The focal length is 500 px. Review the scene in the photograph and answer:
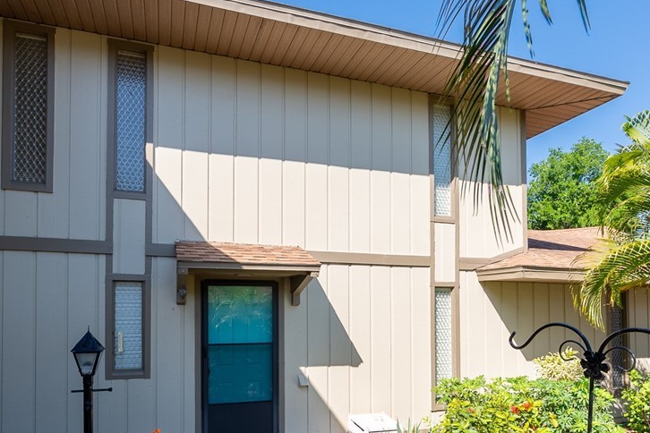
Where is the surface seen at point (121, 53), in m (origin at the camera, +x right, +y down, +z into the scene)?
(-2.40, -1.91, 5.98)

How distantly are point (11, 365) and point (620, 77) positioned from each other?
28.9 feet

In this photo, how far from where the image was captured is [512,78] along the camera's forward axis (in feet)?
22.7

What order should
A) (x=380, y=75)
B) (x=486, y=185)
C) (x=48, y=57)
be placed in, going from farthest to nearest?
(x=486, y=185) → (x=380, y=75) → (x=48, y=57)

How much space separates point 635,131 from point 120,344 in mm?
6493

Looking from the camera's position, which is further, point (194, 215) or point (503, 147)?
point (503, 147)

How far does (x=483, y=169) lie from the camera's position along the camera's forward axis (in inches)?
91.0

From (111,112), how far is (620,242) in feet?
20.7

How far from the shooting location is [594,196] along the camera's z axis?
706cm

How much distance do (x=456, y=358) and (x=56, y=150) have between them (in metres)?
5.85

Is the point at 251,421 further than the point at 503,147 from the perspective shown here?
No

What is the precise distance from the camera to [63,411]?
5185mm

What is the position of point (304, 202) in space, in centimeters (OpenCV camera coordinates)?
(-27, -17, 659)

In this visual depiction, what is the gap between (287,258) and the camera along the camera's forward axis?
588 centimetres

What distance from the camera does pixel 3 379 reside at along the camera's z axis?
5026 mm

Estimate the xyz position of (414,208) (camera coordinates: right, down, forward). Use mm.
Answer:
(1285, -93, 7181)

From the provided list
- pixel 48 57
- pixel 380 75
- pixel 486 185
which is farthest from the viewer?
pixel 486 185

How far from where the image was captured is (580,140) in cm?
2266

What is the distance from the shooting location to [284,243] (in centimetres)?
640

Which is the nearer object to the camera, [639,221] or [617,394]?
[639,221]

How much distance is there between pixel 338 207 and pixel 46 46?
154 inches

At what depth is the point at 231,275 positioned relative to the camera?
589cm

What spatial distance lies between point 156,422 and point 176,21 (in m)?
4.53
